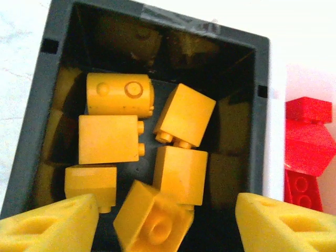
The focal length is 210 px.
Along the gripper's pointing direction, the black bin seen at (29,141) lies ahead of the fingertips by 13 mm.
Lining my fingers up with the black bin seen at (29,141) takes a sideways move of 63 mm to the left.
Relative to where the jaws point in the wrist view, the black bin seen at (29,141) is 25 mm up.
